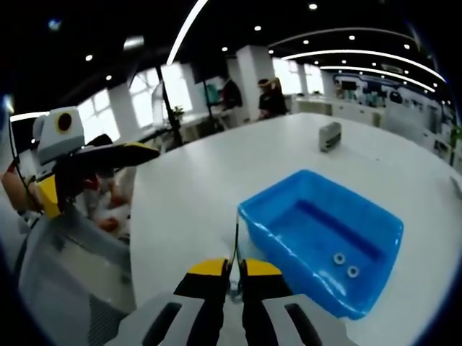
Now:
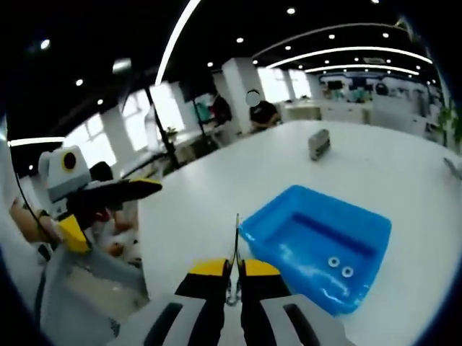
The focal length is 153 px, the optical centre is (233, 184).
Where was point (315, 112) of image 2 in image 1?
[325, 109]
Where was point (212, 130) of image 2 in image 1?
[220, 114]
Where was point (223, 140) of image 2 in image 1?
[230, 124]
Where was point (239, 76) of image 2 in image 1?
[253, 63]
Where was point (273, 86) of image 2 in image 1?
[287, 78]
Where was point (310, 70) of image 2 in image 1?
[325, 67]
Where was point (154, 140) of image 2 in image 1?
[160, 117]
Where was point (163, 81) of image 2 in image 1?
[175, 61]
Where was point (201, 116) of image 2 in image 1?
[210, 98]
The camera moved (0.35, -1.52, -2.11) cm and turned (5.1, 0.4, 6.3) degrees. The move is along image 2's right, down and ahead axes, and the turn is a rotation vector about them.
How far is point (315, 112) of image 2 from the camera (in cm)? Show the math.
Same point in image 1: (325, 109)
Lens distortion: too large to triangulate
Depth by eye: about 239.1 cm
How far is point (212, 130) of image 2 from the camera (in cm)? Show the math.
Same point in image 1: (220, 114)
Lens distortion: too large to triangulate
Depth by eye: about 202.8 cm
